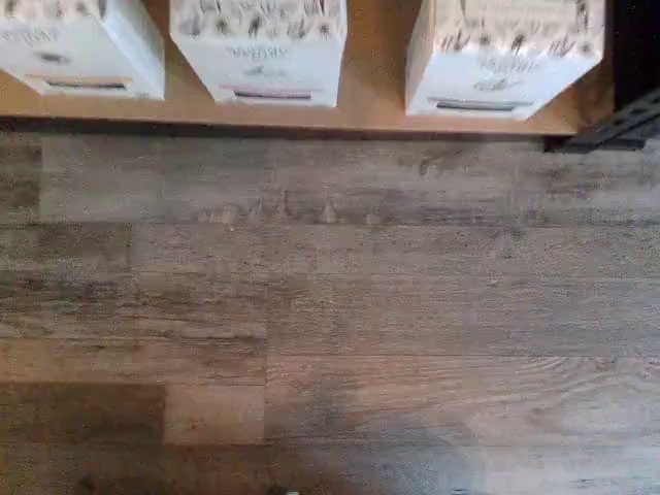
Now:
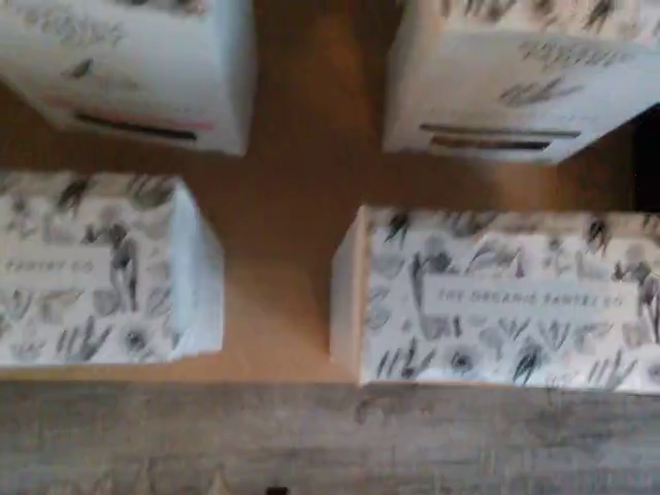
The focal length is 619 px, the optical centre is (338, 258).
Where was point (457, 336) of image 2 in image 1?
[483, 26]
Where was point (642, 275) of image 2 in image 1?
out of view
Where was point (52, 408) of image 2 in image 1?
[223, 158]
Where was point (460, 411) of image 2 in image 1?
[491, 168]
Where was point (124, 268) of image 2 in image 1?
out of view
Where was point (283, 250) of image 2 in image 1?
[375, 42]
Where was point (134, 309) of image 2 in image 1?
[323, 11]
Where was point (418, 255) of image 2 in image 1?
out of view
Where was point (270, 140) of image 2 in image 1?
out of view
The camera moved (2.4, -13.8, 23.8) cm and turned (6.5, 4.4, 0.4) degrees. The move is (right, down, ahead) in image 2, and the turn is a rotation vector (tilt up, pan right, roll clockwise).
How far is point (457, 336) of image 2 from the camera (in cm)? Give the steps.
Same point in image 1: (483, 26)
Lens distortion: small
With the camera's turn undone = (483, 26) rotated by (-6.5, -4.4, -0.4) degrees = (428, 105)
Parallax in y = 105 - 336 = -231 px
Pixels from centre = 105 - 258 = -153 px
Depth = (focal length * move down - pixels from centre * move ahead) / parallax = (619 * (-13.8) - (-153) * 23.8) / (-231) = (-8542.2 - (-3641.4)) / (-231) = -4900.8 / (-231) = 21.2 cm
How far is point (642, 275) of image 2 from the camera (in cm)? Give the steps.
Same point in image 1: out of view, so can't triangulate
Depth ≈ 22.4 cm
